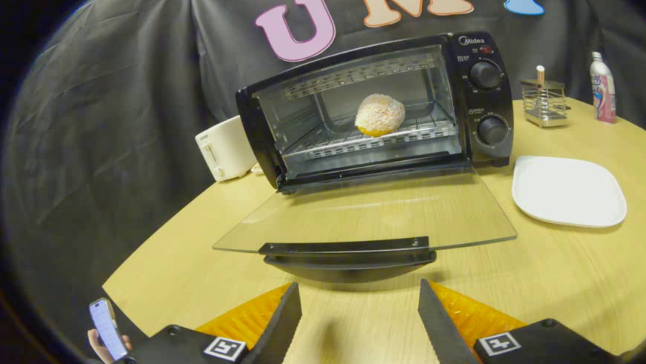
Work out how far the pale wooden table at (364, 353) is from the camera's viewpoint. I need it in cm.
~12.4 centimeters
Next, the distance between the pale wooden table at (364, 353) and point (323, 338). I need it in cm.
~3.5 centimeters
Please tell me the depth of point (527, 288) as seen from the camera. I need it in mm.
~112 millimeters
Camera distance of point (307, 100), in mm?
~449 millimeters
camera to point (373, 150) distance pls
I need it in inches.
~14.0 inches
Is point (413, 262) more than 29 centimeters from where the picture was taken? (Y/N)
N
